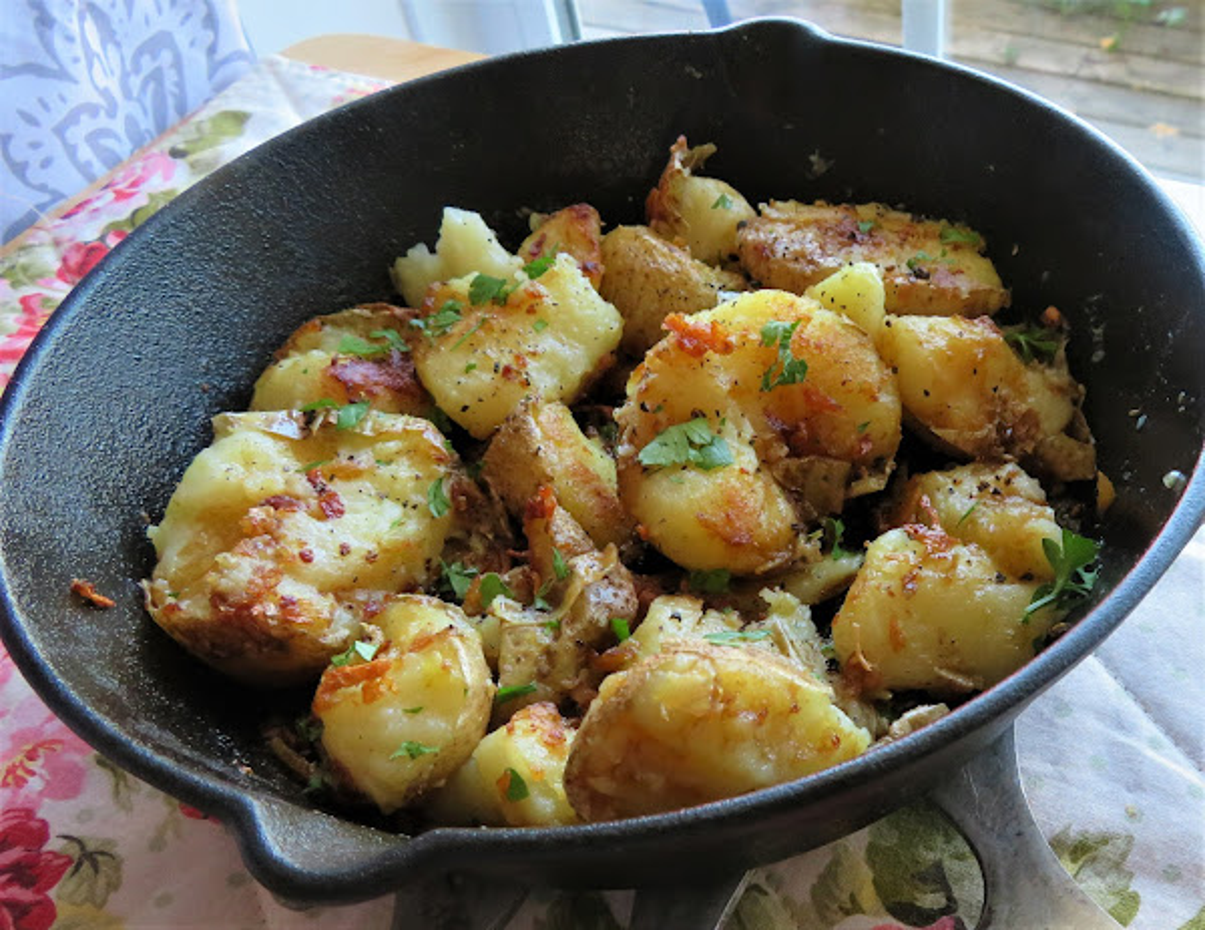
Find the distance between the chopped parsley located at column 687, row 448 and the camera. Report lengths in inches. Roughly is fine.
16 inches.
